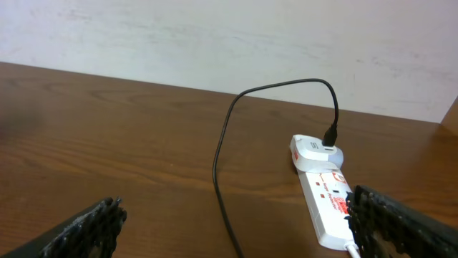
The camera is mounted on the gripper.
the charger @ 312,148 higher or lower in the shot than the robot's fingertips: Higher.
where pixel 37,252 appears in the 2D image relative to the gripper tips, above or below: Below.
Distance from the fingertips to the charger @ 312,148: 10.6 inches.
